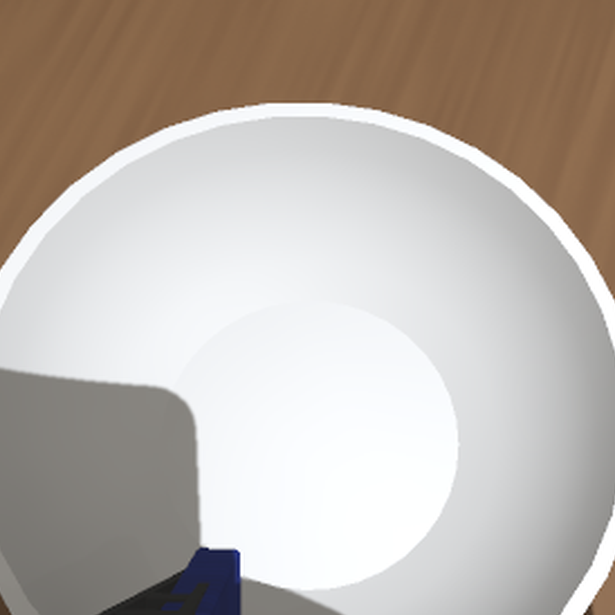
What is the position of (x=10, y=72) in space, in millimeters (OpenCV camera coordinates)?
(-67, -52, 209)

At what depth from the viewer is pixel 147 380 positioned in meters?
0.173

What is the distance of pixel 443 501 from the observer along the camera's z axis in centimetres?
16.6

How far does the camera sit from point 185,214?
0.564ft

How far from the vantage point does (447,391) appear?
175mm

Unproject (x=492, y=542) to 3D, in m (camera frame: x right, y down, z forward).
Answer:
(0.035, 0.045, 0.155)

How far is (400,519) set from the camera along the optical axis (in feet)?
0.540

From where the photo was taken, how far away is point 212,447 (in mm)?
171

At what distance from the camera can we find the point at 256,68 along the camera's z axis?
210 mm

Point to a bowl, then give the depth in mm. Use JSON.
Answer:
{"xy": [306, 405], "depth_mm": 174}

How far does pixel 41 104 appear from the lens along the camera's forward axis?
20.6 centimetres
